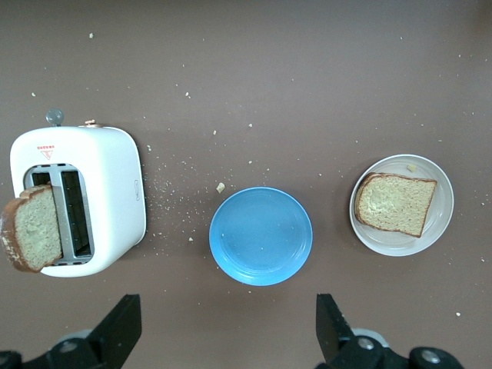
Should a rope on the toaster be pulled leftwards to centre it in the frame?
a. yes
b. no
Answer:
b
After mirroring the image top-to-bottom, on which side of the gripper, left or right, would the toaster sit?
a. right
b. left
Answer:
b
